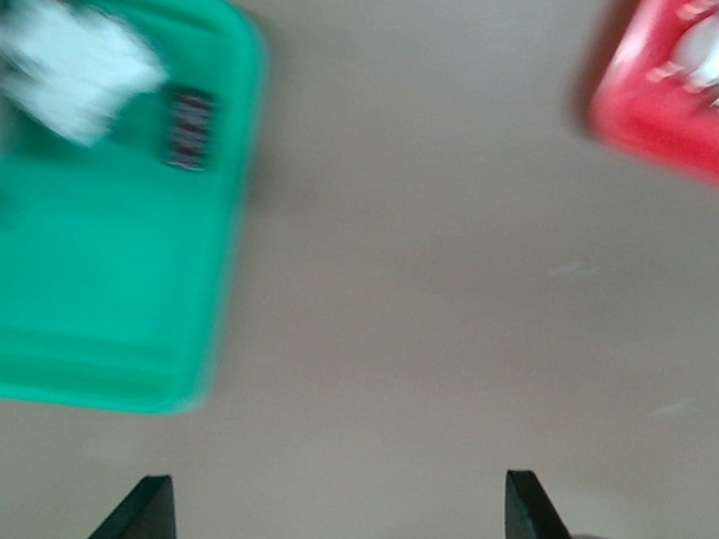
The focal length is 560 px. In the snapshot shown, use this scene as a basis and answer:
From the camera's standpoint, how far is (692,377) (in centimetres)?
58.1

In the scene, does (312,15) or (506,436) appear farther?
(506,436)

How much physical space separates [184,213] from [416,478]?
0.372 metres

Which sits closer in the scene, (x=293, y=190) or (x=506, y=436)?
(x=293, y=190)

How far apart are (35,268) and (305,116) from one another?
0.782 feet

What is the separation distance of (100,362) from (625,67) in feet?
1.574

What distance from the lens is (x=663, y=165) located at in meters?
0.461

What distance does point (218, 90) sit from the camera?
38.8cm

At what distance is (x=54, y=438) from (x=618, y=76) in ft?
1.850

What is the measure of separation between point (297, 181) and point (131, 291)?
16.3 centimetres

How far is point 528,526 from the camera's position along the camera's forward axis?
12.3cm

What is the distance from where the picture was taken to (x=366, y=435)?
56.2 cm

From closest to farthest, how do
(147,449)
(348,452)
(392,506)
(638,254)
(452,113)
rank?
(452,113) → (638,254) → (147,449) → (348,452) → (392,506)

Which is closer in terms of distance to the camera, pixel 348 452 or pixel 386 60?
pixel 386 60

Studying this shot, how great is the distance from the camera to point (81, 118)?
1.174 feet

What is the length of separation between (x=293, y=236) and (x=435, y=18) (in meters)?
0.192

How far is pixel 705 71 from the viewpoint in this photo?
401 mm

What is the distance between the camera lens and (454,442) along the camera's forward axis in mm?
582

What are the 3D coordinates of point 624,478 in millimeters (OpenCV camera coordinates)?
(311, 246, 645)

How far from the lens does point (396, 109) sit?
0.412 metres

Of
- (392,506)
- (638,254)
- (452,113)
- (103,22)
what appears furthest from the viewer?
(392,506)

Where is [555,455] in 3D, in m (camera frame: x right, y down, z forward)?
(0.217, 0.206, 0.610)

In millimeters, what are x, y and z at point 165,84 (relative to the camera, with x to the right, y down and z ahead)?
(-131, -125, 383)
